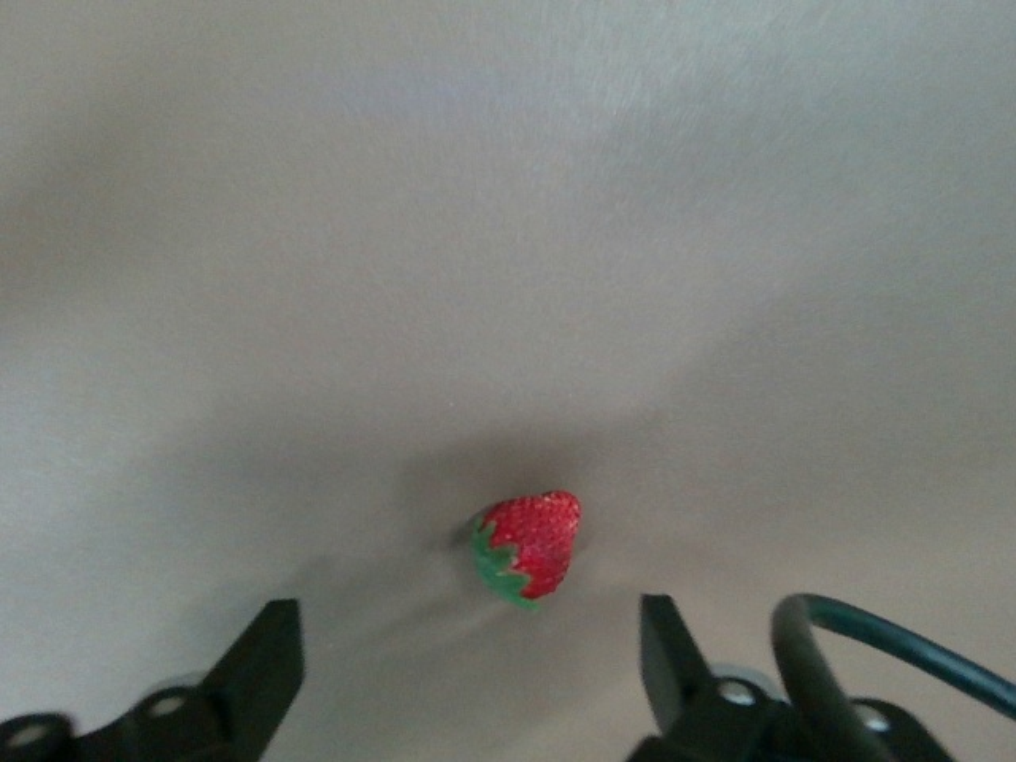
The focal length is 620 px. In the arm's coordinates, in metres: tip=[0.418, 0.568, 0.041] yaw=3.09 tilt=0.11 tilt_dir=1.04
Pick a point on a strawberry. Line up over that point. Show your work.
Strawberry: pixel (524, 538)
Going straight down, the gripper lands at: (479, 560)
Error right in the image ~ 0.014 m
Error up in the image ~ 0.008 m
Image right, in the arm's axes = (cos(yaw), sin(yaw)) = (cos(3.09), sin(3.09)) = (-0.999, 0.052)
Image up, in the arm's axes = (-sin(yaw), cos(yaw)) = (-0.052, -0.999)
Move = error right * image right + error up * image up = 0.014 * (-0.999, 0.052) + 0.008 * (-0.052, -0.999) = (-0.014, -0.007) m
New position = tip + move = (0.418, 0.568) + (-0.014, -0.007) = (0.404, 0.561) m
Distance to move = sqrt((-0.014)**2 + (-0.007)**2) = 0.016 m
Lined up before the move (within 0.02 m)? 0.016 < 0.02, so yes
